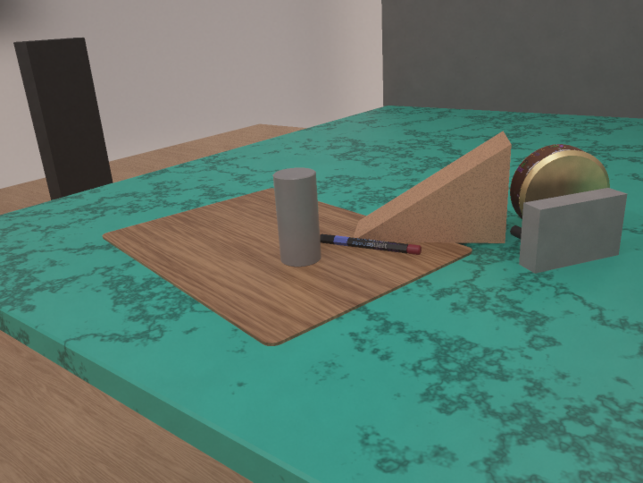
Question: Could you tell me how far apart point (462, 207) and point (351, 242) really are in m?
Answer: 0.109 metres

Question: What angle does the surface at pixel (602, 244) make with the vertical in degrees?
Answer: 0 deg

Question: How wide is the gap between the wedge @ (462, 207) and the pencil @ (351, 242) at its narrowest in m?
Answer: 0.008 metres

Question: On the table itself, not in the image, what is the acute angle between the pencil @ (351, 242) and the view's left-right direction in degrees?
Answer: 26 deg

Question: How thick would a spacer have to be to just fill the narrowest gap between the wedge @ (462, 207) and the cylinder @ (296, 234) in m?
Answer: 0.042 metres

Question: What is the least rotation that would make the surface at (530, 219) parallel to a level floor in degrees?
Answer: 90 deg

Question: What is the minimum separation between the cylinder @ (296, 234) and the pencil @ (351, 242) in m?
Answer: 0.020 metres

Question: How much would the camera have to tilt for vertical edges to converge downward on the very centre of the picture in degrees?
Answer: 69 deg

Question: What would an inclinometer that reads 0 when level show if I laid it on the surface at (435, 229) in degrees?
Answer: 90 deg

